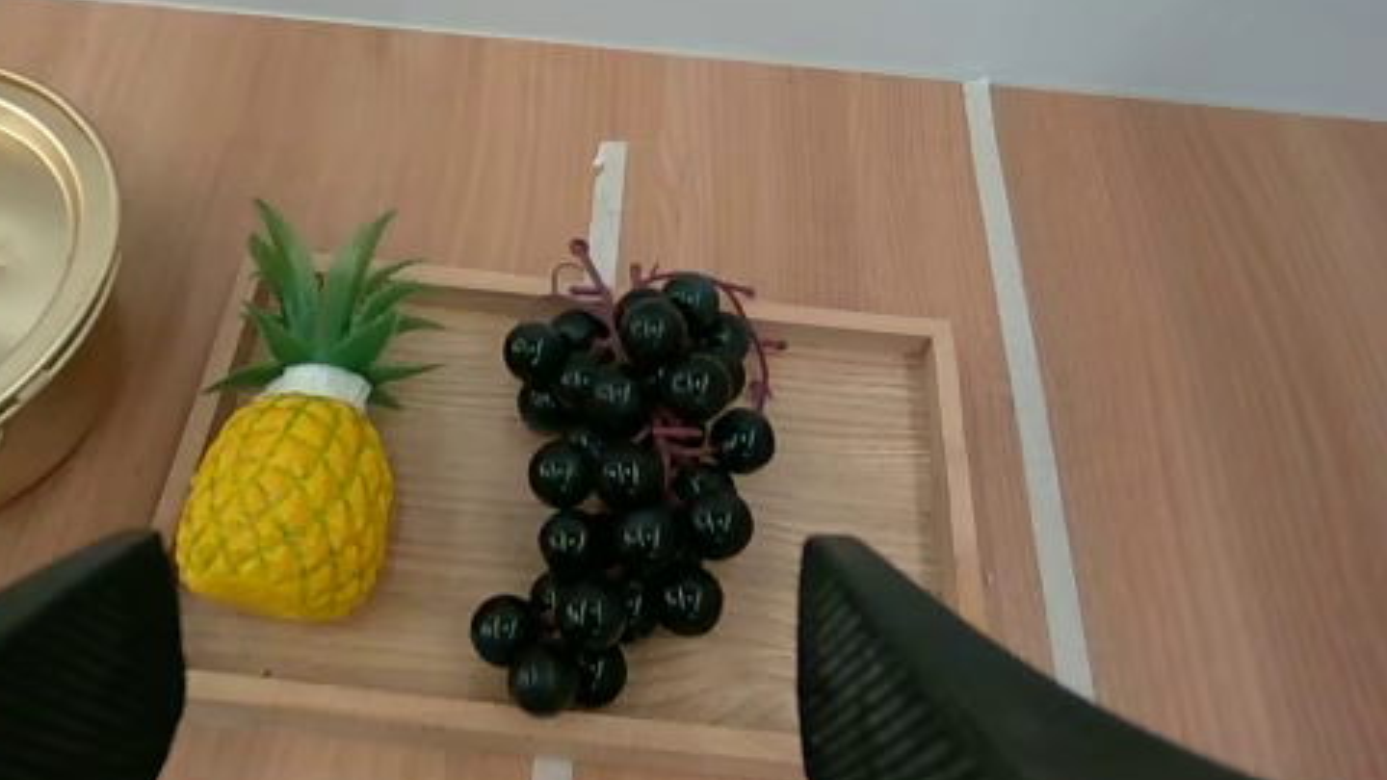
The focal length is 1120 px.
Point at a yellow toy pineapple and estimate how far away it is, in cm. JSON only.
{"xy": [281, 535], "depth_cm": 30.8}
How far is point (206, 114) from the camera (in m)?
0.481
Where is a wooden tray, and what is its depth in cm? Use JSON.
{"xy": [868, 411], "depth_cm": 40.3}
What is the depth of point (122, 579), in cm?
10.5
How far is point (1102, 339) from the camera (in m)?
0.437
